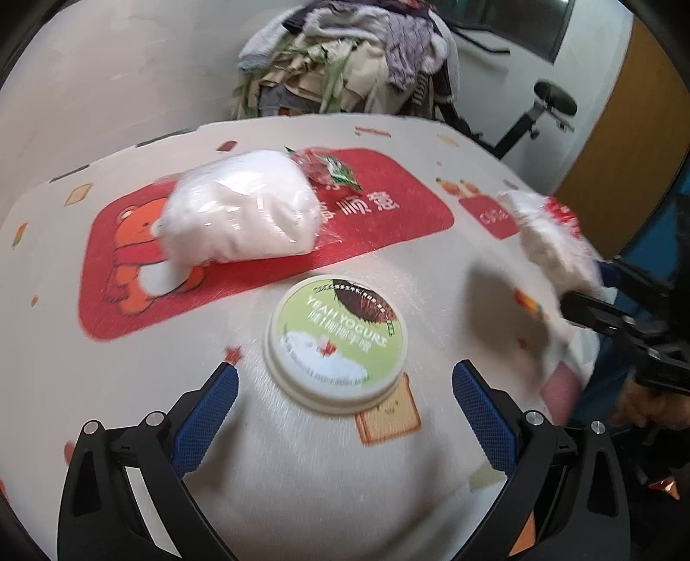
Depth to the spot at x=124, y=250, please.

The estimated depth of the spot at x=124, y=250 from the camera is 16.6 cm.

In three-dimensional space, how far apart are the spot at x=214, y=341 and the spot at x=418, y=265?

The direct distance between the spot at x=214, y=341 and the spot at x=418, y=265 works out to 16.6 cm.

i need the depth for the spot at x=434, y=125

The camera depth at the spot at x=434, y=125 is 51.6 cm.

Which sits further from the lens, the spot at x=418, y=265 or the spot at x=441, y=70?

Comparing the spot at x=418, y=265 and the spot at x=441, y=70, the more distant object is the spot at x=441, y=70.

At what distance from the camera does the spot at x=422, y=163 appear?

From the lens, the spot at x=422, y=163 is about 34.9 cm away.

